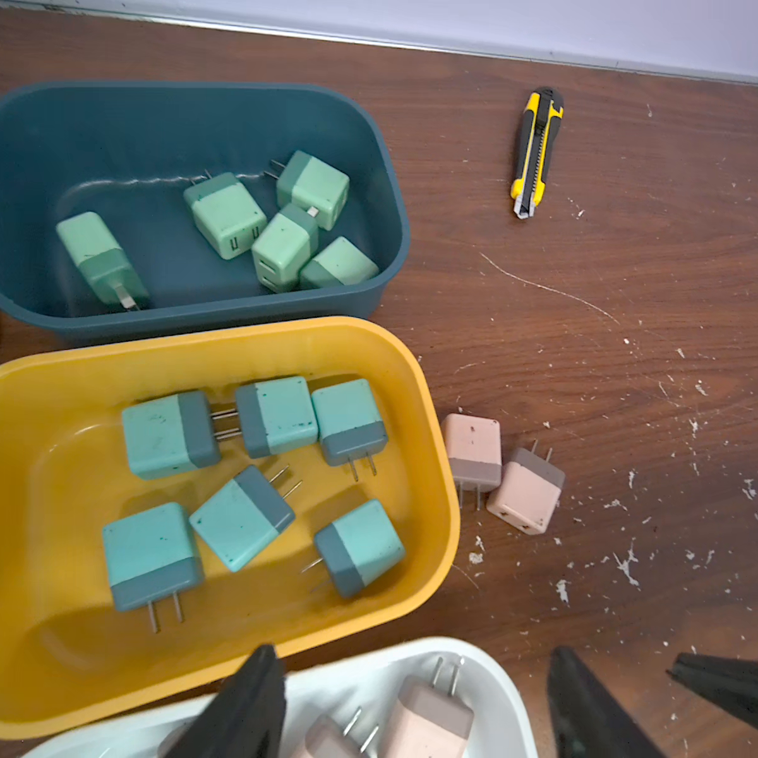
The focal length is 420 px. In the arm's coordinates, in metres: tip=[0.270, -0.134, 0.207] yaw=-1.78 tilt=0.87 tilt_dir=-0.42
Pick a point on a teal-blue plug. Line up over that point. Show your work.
Teal-blue plug: at (153, 561)
Spot straight below the gripper: (348, 619)
Gap right in the image ≈ -0.103 m
Gap up in the image ≈ 0.027 m
Image right, in the arm's axes = (cos(yaw), sin(yaw)) = (cos(-1.78), sin(-1.78)) = (-0.208, -0.978)
Image up, in the arm's axes = (-sin(yaw), cos(yaw)) = (0.978, -0.208)
Move = gap right × image right + gap up × image up = -0.103 × (-0.208, -0.978) + 0.027 × (0.978, -0.208) = (0.048, 0.095) m
Goal = tip + move = (0.270, -0.134) + (0.048, 0.095) = (0.318, -0.039) m
Length of the move = √(0.048² + 0.095²) = 0.106 m
Lined up before moving (within 0.02 m)? 0.106 ≥ 0.02, so no
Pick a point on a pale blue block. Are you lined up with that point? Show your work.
Pale blue block: at (364, 527)
Spot straight below the gripper: (348, 619)
Gap right in the image ≈ 0.011 m
Gap up in the image ≈ 0.045 m
Image right, in the arm's axes = (cos(yaw), sin(yaw)) = (cos(-1.78), sin(-1.78)) = (-0.208, -0.978)
Image up, in the arm's axes = (-sin(yaw), cos(yaw)) = (0.978, -0.208)
Move = gap right × image right + gap up × image up = 0.011 × (-0.208, -0.978) + 0.045 × (0.978, -0.208) = (0.042, -0.020) m
Goal = tip + move = (0.270, -0.134) + (0.042, -0.020) = (0.312, -0.154) m
Length of the move = √(0.042² + (-0.020)²) = 0.047 m
Lined up (within 0.02 m)? 0.047 ≥ 0.02, so no
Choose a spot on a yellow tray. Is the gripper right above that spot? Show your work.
Yellow tray: at (31, 659)
Spot straight below the gripper: (348, 619)
Gap right in the image ≈ -0.155 m
Gap up in the image ≈ -0.017 m
Image right, in the arm's axes = (cos(yaw), sin(yaw)) = (cos(-1.78), sin(-1.78)) = (-0.208, -0.978)
Image up, in the arm's axes = (-sin(yaw), cos(yaw)) = (0.978, -0.208)
Move = gap right × image right + gap up × image up = -0.155 × (-0.208, -0.978) + (-0.017) × (0.978, -0.208) = (0.016, 0.155) m
Goal = tip + move = (0.270, -0.134) + (0.016, 0.155) = (0.286, 0.021) m
Length of the move = √(0.016² + 0.155²) = 0.156 m
Lined up (within 0.02 m)? 0.156 ≥ 0.02, so no
